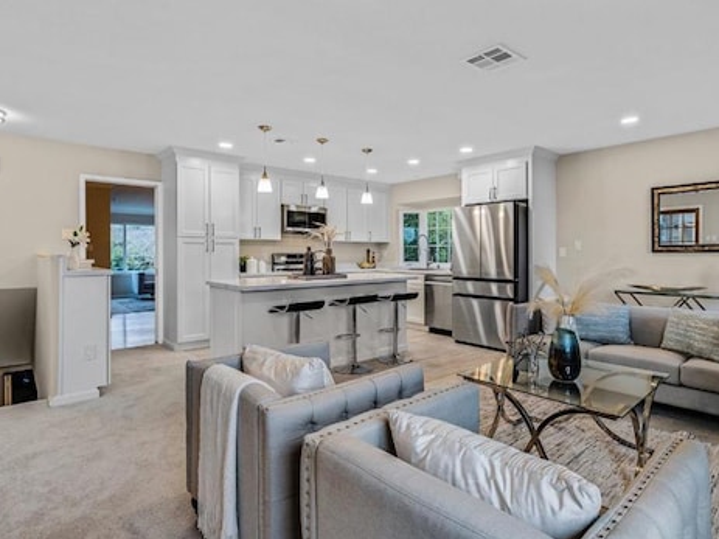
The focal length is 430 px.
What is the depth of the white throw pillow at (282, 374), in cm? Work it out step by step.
Opposite edges: (242, 365), (334, 383)
Real span ≈ 39.5 cm
Span in the image = √((334 − 242)² + (383 − 365)²) = 94 px
Distance = focal length × real span / span in the image = 430 × 39.5 / 94 = 180.7 cm
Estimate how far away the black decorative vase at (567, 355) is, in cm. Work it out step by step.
Opposite edges: (564, 327), (564, 383)
Real span ≈ 32.3 cm
Span in the image = 383 − 327 = 56 px
Distance = focal length × real span / span in the image = 430 × 32.3 / 56 = 248.0 cm
